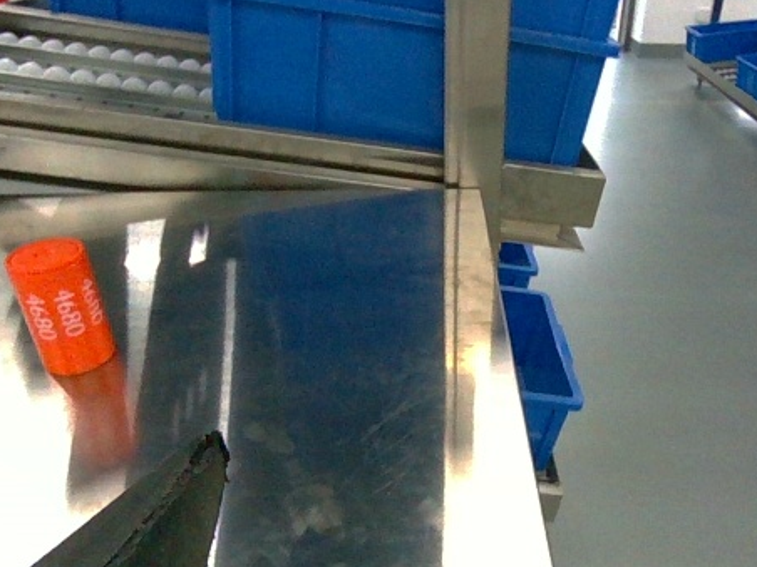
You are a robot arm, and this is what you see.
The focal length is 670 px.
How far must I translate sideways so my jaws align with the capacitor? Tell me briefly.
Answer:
From here, 0.255m to the left.
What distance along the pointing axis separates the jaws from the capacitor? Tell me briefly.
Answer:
Estimated 0.291m.
